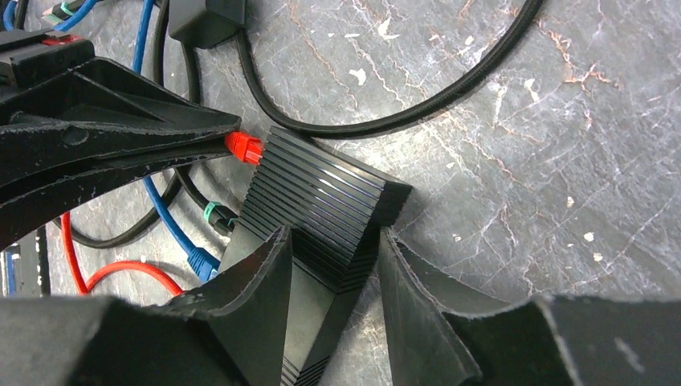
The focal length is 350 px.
[INFO] depth to the spot at pixel column 95, row 165: 15.7 cm.
[INFO] farther-by the spot at pixel column 156, row 16 vs the spot at pixel column 398, row 63: 10.5 cm.
[INFO] farther object (the spot at pixel column 556, row 81 | the spot at pixel column 385, row 358): The spot at pixel column 385, row 358.
[INFO] spatial distance the spot at pixel column 156, row 16 to the spot at pixel column 385, row 358: 28.9 cm.
[INFO] viewer distance to the spot at pixel column 325, row 189: 14.5 cm.
[INFO] camera depth of the spot at pixel column 458, row 159: 14.5 cm.
